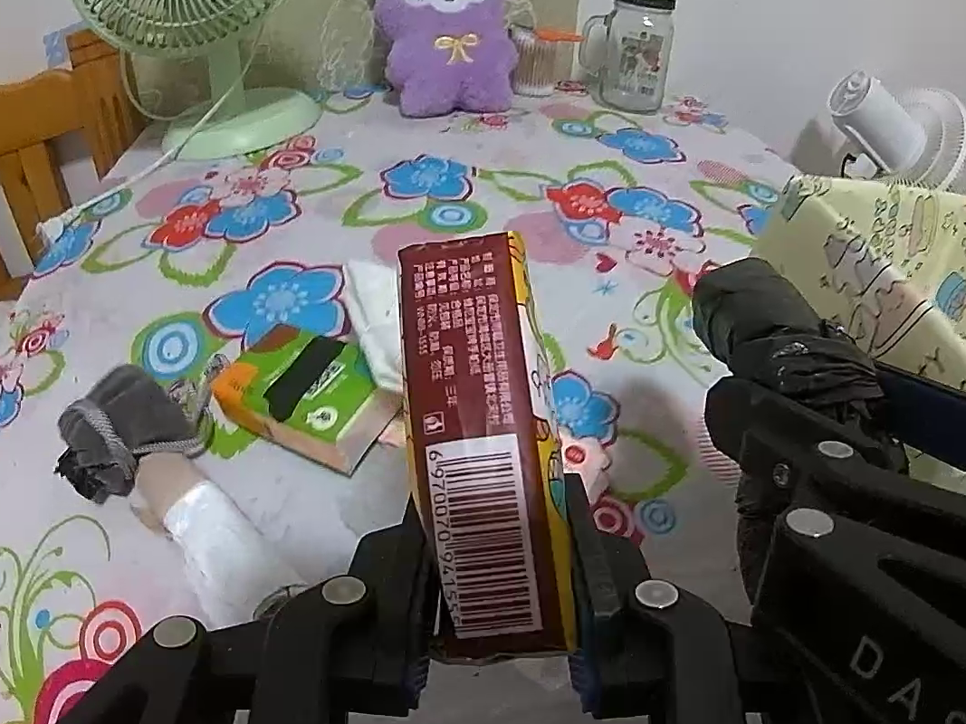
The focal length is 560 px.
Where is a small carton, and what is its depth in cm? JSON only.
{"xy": [483, 451], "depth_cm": 8.4}
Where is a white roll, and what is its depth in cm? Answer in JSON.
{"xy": [232, 569], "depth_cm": 17.4}
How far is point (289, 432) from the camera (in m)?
0.21
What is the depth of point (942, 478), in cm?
13.1
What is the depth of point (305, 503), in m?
0.21
